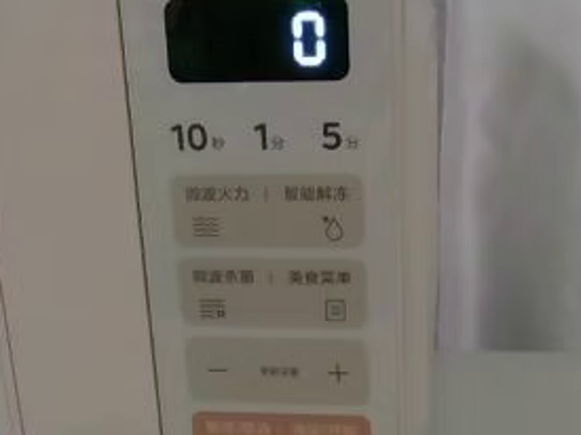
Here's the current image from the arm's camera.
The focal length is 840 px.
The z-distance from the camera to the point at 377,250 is 24.9 cm.
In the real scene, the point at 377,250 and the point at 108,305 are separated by 8.8 cm, point to point.
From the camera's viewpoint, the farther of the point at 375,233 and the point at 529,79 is the point at 529,79.
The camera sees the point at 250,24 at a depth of 23.4 cm.
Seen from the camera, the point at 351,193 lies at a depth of 24.5 cm.
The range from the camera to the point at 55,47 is 24.7 cm.
